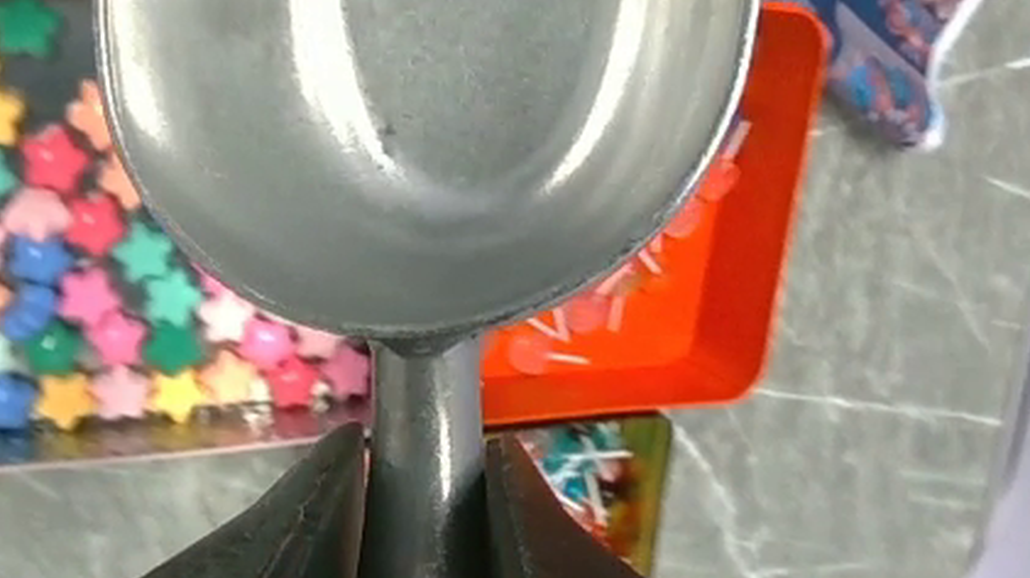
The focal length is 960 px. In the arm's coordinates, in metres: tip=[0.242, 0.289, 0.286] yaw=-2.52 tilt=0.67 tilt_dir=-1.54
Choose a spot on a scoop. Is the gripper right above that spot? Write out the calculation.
Scoop: pixel (424, 23)
Where the gripper would land: (179, 177)
Offset right in the picture ≈ 0.002 m
Offset up in the picture ≈ 0.064 m
Picture right, in the arm's axes = (cos(yaw), sin(yaw)) = (cos(-2.52), sin(-2.52)) = (-0.813, -0.582)
Picture up, in the arm's axes = (-sin(yaw), cos(yaw)) = (0.582, -0.813)
Move = offset right × picture right + offset up × picture up = 0.002 × (-0.813, -0.582) + 0.064 × (0.582, -0.813) = (0.036, -0.053) m
Goal = tip + move = (0.242, 0.289) + (0.036, -0.053) = (0.278, 0.236) m
Distance to move = √(0.036² + (-0.053)²) = 0.064 m
Lined up (within 0.02 m)? 0.064 ≥ 0.02, so no
